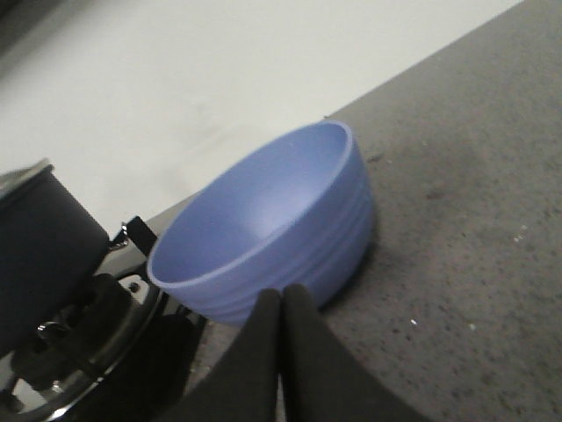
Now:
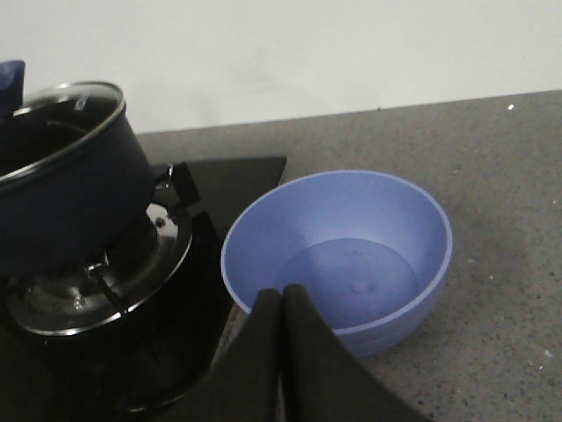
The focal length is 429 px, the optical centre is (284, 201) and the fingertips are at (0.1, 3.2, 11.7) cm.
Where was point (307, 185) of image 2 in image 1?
[237, 176]
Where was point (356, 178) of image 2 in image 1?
[277, 147]
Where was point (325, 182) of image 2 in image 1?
[252, 166]
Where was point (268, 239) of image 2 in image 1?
[212, 240]
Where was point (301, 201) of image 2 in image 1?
[237, 194]
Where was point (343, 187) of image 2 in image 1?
[271, 163]
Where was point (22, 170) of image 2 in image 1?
out of view
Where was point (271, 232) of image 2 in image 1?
[216, 234]
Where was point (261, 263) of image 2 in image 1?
[215, 266]
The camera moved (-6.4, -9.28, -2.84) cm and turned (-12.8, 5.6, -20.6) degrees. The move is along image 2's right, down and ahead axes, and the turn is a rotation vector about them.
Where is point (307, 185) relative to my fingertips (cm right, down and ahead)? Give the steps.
In image 1: (237, 176)
Lens distortion: small
Without the rotation = (237, 176) rotated by (12.8, -5.6, 20.6) degrees = (222, 54)
Shift in y = 54 - 185 = -131 px
Pixels from centre = 54 - 201 = -147 px
Depth = (focal length * move down - pixels from centre * move ahead) / shift = (429 * (-9.28) - (-147) * (-2.84)) / (-131) = (-3981.12 - 417.48) / (-131) = -4398.6 / (-131) = 33.6 cm
Right of the camera = (x - centre x) * depth / focal length = (307 - 284) * 33.6 / 429 = 1.8 cm
Down from the camera = (y - centre y) * depth / focal length = (185 - 201) * 33.6 / 429 = -1.3 cm
Offset = (right, down, depth) - fingertips = (1.8, -1.3, 33.6) - (0.1, 3.2, 11.7) = (1.7, -4.5, 21.9) cm
Would the fingertips close on that exact spot? no
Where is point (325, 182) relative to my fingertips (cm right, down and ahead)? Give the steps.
In image 1: (252, 166)
Lens distortion: small
Without the rotation = (252, 166) rotated by (12.8, -5.6, 20.6) degrees = (241, 50)
Shift in y = 50 - 182 = -132 px
Pixels from centre = 50 - 201 = -151 px
Depth = (focal length * move down - pixels from centre * move ahead) / shift = (429 * (-9.28) - (-151) * (-2.84)) / (-132) = (-3981.12 - 428.84) / (-132) = -4409.96 / (-132) = 33.4 cm
Right of the camera = (x - centre x) * depth / focal length = (325 - 284) * 33.4 / 429 = 3.2 cm
Down from the camera = (y - centre y) * depth / focal length = (182 - 201) * 33.4 / 429 = -1.5 cm
Offset = (right, down, depth) - fingertips = (3.2, -1.5, 33.4) - (0.1, 3.2, 11.7) = (3.1, -4.7, 21.7) cm
Would the fingertips close on that exact spot? no
